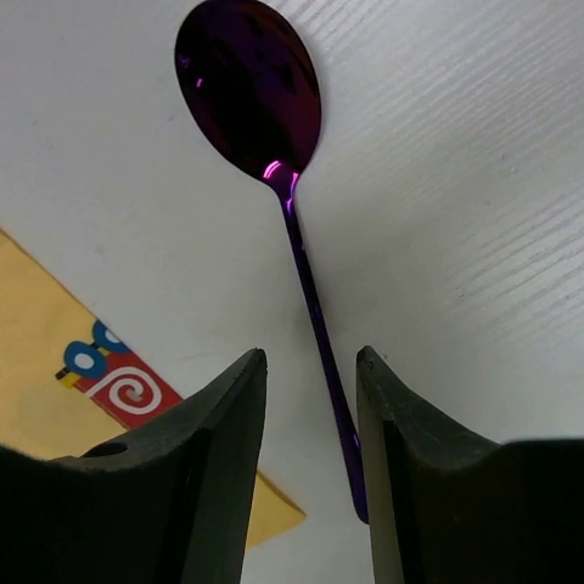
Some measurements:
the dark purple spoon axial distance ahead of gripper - 6.4 centimetres
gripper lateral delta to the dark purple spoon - 1.9 centimetres left
